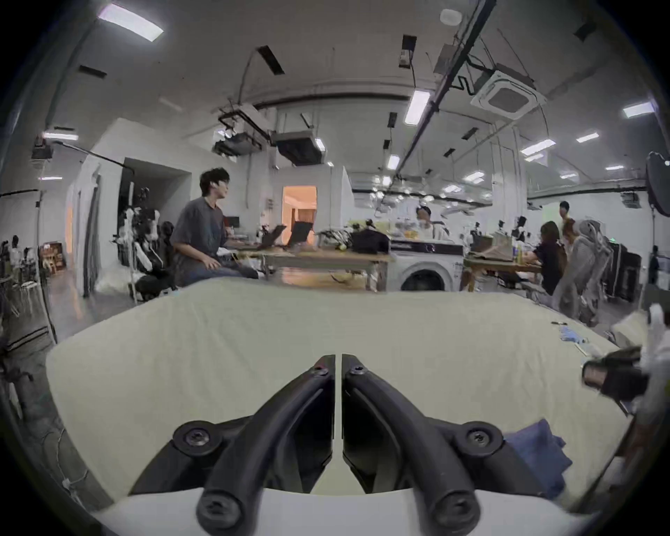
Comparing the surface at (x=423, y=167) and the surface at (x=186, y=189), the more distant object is the surface at (x=423, y=167).
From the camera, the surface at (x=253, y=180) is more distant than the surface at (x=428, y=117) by two hundred twenty-five centimetres.
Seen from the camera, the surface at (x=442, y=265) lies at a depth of one hundred twenty-seven centimetres.
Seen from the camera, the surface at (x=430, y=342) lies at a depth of fifty centimetres.
